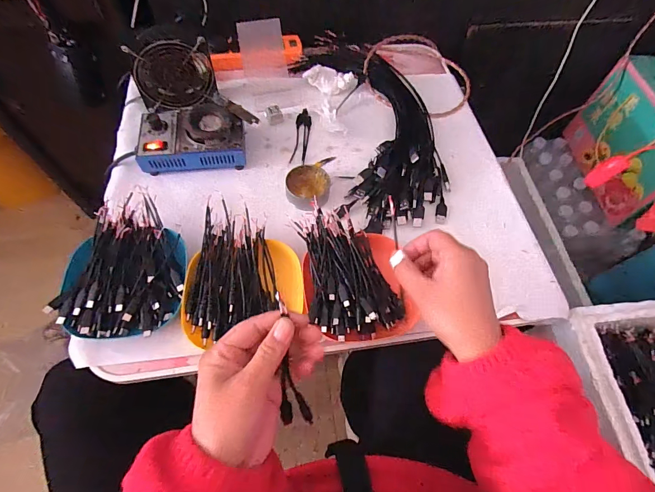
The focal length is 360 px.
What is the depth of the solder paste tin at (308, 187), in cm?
53.8
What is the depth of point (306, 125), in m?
0.601
